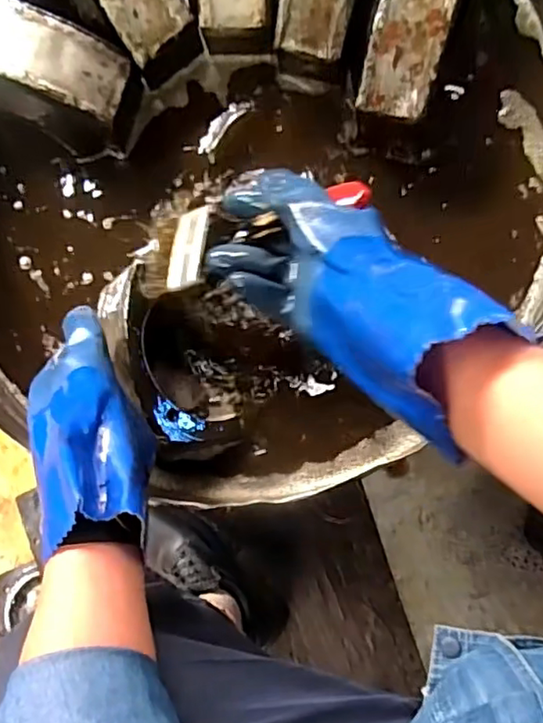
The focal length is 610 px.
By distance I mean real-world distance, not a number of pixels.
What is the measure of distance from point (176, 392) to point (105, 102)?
25.4 cm

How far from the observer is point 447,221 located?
575mm

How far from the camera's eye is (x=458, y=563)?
2.672 ft

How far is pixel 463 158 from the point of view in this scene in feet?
1.899

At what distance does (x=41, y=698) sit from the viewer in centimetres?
30.6

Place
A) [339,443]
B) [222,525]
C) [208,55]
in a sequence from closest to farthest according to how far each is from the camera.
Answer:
[339,443], [208,55], [222,525]

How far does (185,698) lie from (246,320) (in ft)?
1.088

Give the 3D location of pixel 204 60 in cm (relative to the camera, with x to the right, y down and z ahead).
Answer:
(-6.1, -26.3, 61.6)

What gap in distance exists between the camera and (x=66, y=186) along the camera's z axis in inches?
24.71

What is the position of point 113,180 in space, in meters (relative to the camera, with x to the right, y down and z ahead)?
(-0.152, -0.165, 0.629)

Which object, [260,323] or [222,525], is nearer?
[260,323]

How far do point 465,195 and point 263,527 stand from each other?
1.660ft

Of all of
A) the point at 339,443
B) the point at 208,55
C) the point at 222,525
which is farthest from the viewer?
the point at 222,525

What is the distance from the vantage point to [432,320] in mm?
303

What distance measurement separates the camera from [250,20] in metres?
0.569

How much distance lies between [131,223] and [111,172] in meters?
0.058

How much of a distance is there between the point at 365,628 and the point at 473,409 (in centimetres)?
60.4

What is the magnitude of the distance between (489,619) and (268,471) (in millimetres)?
465

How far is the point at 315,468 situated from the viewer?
54.8 cm

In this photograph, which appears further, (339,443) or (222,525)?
(222,525)

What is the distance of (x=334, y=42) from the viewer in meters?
0.551

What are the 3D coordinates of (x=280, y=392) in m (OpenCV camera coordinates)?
(0.008, 0.035, 0.562)
